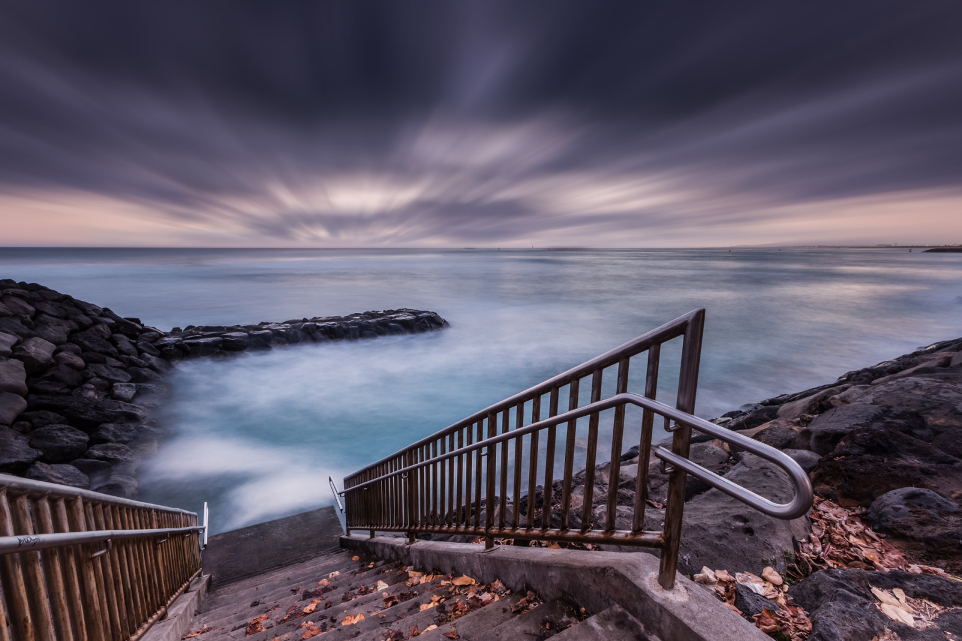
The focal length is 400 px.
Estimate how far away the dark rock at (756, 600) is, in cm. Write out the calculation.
Opposite edges: (735, 586), (778, 609)
Actual size ≈ 27.6 cm
Size in the image = √((778 - 735)² + (609 - 586)²) = 49 px
Distance = focal length · actual size / size in the image = 400 · 27.6 / 49 = 225.3 cm
